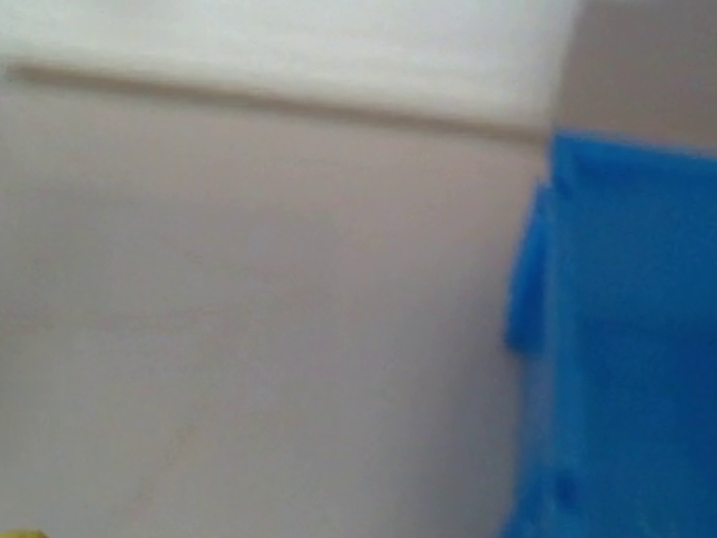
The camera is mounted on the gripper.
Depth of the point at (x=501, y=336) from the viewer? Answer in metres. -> roughly 0.396 metres
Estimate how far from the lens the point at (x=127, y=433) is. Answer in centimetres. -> roughly 35.1 centimetres
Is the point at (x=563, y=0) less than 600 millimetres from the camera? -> yes
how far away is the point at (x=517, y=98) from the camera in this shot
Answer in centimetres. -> roughly 51.6 centimetres
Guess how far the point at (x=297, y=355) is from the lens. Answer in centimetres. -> roughly 38.4 centimetres
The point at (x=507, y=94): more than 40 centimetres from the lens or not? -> yes
